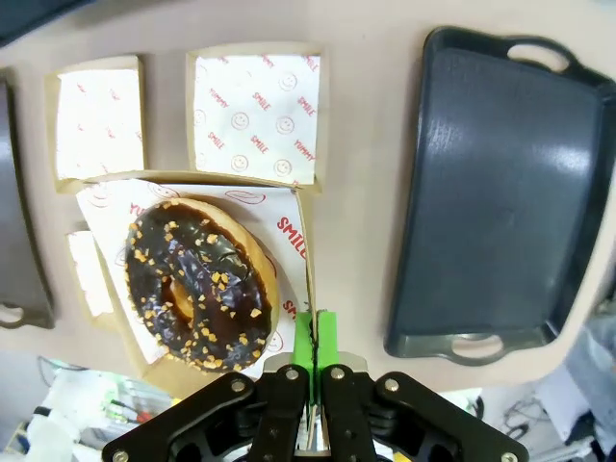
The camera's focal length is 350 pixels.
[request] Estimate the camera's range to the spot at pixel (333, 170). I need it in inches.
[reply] 14.0 in
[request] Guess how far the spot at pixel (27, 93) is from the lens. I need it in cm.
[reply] 30.9 cm
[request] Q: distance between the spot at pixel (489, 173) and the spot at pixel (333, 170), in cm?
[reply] 17.4 cm
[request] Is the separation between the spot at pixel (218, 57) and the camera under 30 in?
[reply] yes
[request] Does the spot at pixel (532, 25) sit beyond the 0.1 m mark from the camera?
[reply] yes
